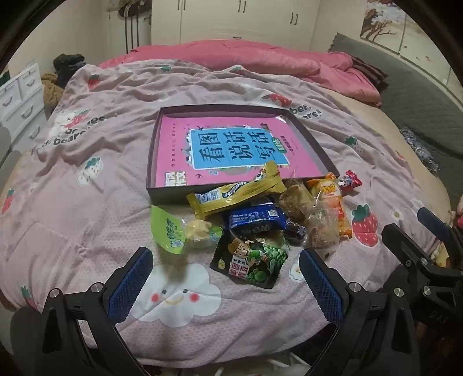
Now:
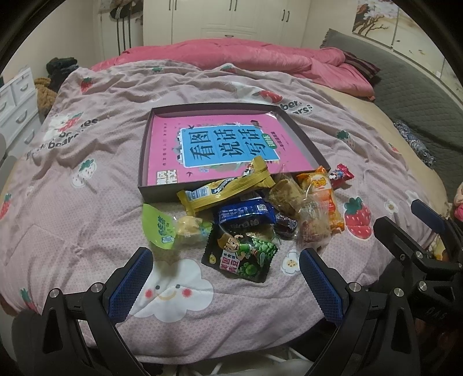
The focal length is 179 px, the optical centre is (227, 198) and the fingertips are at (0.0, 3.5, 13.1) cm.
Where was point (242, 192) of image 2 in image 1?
[253, 197]
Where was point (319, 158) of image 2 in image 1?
[329, 164]
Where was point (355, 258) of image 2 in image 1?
[361, 265]
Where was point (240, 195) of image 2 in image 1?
[251, 200]
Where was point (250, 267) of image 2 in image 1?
[260, 273]
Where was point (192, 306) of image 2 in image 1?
[199, 311]
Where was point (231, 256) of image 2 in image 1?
[241, 262]
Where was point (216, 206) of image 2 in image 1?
[226, 211]
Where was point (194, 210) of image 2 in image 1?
[203, 214]
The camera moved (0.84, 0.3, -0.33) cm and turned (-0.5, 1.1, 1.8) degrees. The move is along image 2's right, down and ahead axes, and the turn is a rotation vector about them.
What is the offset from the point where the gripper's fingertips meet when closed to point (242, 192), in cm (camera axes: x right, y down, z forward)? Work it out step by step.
Same point in image 1: (253, 197)
Lens distortion: small
With the camera's turn undone = (253, 197) rotated by (0.5, -1.1, -1.8) degrees = (249, 195)
Parallax in x = 249 - 242 = 7 px, too small to triangulate
Depth ≈ 20.2 cm
Right of the camera = (x - centre x) × depth / focal length = (242 - 227) × 20.2 / 179 = 1.7 cm
Down from the camera = (y - centre y) × depth / focal length = (192 - 198) × 20.2 / 179 = -0.7 cm
Offset = (right, down, depth) - fingertips = (1.7, -0.7, 20.2) - (0.0, 3.5, 13.1) = (1.7, -4.2, 7.1) cm
Between the fingers? no
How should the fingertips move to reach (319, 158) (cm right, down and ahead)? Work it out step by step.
Same point in image 1: (329, 164)
Lens distortion: too large to triangulate
Depth ≈ 29.2 cm
Right of the camera ≈ 16.9 cm
Down from the camera ≈ -7.3 cm
Offset = (right, down, depth) - fingertips = (16.9, -7.3, 29.2) - (0.0, 3.5, 13.1) = (16.9, -10.8, 16.1) cm
Between the fingers? no
